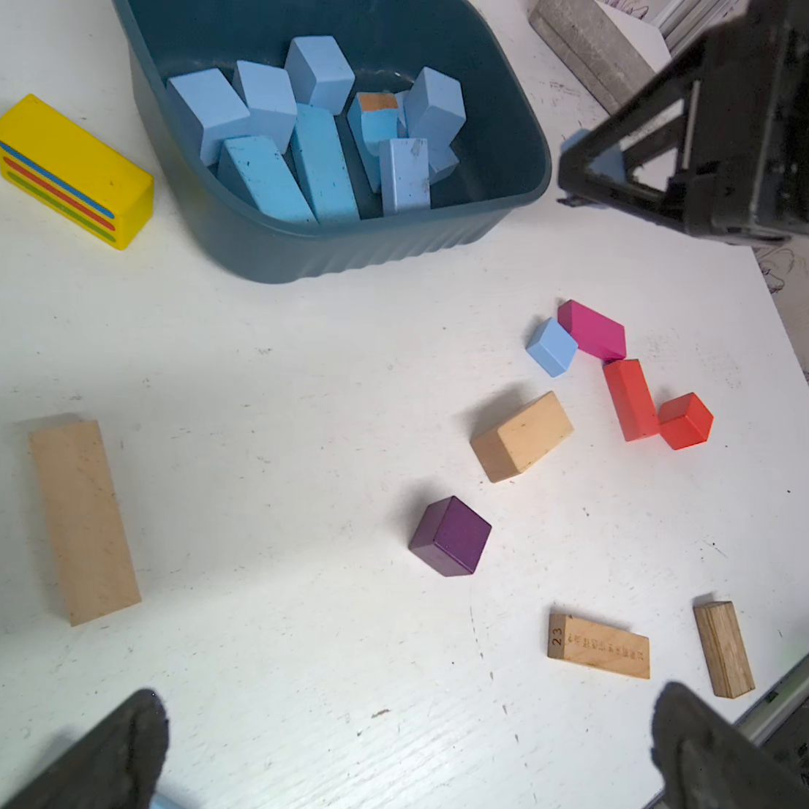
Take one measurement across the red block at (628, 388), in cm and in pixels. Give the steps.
Real span ≈ 6.0 cm
Edge pixels: (620, 361), (644, 437)
Span in pixels = √((644 - 620)² + (437 - 361)²) = 80 px
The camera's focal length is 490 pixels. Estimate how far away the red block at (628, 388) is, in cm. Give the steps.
Distance = focal length · real span / span in pixels = 490 · 6.0 / 80 = 36.8 cm
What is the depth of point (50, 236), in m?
0.23
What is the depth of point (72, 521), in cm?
19.7
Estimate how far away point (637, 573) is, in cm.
36.0
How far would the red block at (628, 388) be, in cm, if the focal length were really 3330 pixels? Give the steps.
Distance = focal length · real span / span in pixels = 3330 · 6.0 / 80 = 249.8 cm
